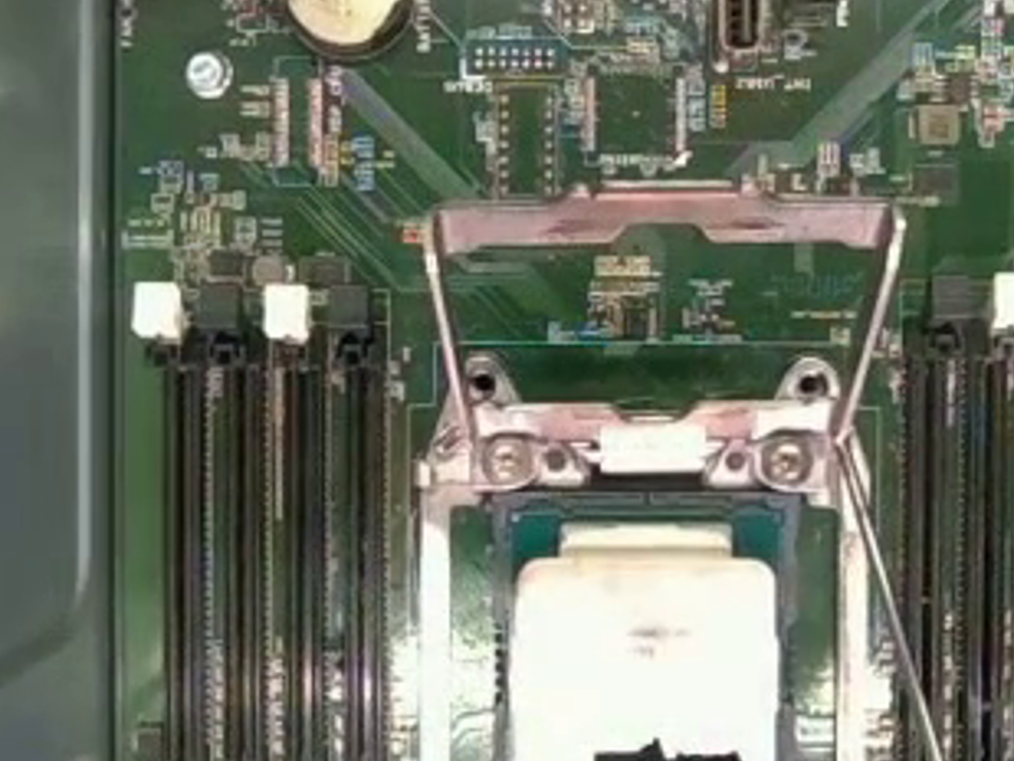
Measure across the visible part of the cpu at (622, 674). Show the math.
Physical size ≈ 4.6 cm
Edges: (507, 674), (782, 674)
Size in the image = 782 - 507 = 275 px
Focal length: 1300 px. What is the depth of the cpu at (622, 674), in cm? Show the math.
Depth = focal length × physical size / size in the image = 1300 × 4.6 / 275 = 21.7 cm
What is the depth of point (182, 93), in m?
0.223
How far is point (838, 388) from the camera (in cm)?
22.3
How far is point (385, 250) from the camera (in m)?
0.224
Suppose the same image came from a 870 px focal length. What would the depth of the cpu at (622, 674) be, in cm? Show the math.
Depth = focal length × physical size / size in the image = 870 × 4.6 / 275 = 14.6 cm
